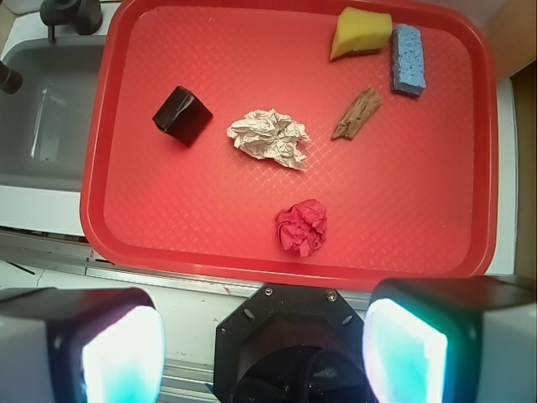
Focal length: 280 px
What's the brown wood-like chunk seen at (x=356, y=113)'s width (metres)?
roughly 0.022 metres

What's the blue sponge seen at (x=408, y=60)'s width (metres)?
roughly 0.031 metres

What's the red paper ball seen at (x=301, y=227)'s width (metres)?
roughly 0.048 metres

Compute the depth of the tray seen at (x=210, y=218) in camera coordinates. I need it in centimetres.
roughly 28.5 centimetres

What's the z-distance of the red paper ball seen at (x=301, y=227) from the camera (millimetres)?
roughly 263 millimetres

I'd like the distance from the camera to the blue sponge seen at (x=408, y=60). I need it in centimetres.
roughly 27.2 centimetres

